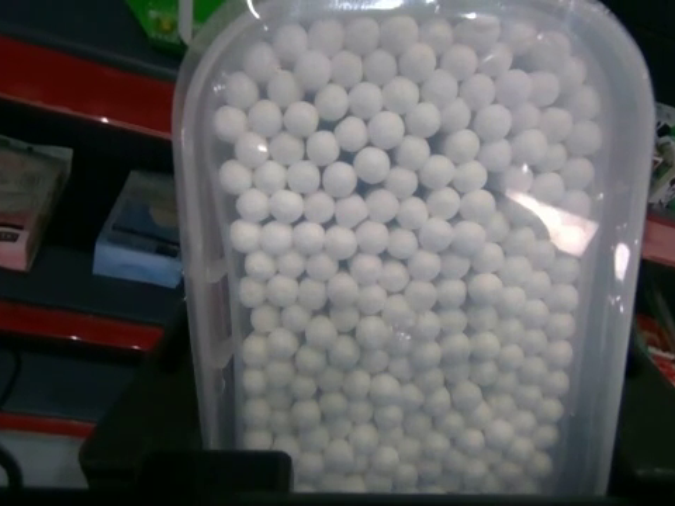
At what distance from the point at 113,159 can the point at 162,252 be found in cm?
20.9

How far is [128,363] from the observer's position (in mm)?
961

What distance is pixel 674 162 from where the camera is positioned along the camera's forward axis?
0.382 metres

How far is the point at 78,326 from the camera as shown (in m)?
0.632

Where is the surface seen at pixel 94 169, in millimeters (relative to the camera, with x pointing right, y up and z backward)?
(-385, 133, -732)

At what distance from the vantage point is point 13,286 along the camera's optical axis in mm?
614

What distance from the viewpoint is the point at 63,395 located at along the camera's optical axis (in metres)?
0.897

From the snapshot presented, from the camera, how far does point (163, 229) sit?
26.68 inches

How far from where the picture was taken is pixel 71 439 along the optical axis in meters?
0.928

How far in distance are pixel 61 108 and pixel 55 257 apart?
0.398 meters

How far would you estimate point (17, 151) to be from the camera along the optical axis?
0.688 metres

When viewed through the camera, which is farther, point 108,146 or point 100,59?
point 108,146

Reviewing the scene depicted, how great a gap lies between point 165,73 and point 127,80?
26mm

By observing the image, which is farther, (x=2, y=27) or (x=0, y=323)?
(x=0, y=323)

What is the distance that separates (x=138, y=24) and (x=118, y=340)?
44.9 centimetres

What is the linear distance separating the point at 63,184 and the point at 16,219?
0.095 m

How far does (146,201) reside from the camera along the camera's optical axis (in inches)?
27.52

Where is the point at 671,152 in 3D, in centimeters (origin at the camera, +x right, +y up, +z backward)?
(28.1, 8.5, -38.4)

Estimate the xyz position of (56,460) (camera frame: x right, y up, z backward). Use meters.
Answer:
(-0.554, -0.410, -0.913)

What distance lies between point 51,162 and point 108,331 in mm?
277
